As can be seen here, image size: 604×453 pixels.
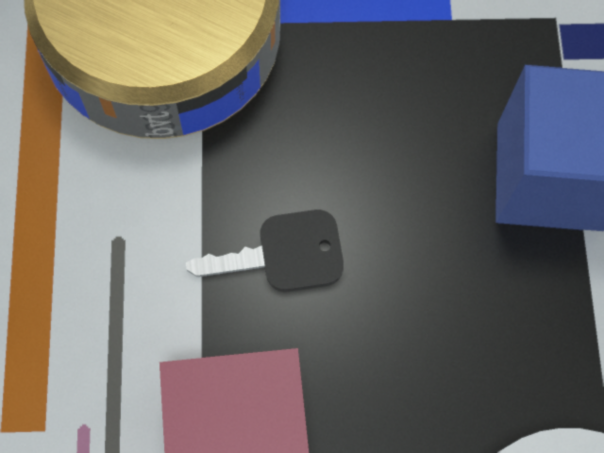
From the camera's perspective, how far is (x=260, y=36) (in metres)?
0.330

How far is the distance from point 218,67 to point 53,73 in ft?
0.184

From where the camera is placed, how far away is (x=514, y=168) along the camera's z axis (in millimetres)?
318

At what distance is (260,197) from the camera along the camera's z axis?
347mm

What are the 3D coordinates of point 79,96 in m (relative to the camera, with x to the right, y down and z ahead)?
(-0.073, -0.043, 0.334)

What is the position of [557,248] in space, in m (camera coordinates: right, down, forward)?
(0.086, 0.007, 0.342)

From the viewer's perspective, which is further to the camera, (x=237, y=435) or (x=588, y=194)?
(x=588, y=194)

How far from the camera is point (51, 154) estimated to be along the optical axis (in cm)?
35.1

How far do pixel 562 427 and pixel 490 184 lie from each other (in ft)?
0.278

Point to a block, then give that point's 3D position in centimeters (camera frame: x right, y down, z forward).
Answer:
(552,150), at (7.5, -2.3, 30.4)

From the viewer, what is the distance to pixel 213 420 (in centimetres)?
29.4

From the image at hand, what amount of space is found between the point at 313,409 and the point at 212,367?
0.042 metres

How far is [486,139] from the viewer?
0.355 metres

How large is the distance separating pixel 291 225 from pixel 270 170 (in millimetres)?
23

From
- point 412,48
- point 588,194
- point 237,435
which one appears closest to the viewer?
point 237,435

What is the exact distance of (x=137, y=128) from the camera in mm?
341

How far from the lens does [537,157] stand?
0.995ft

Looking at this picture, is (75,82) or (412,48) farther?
(412,48)
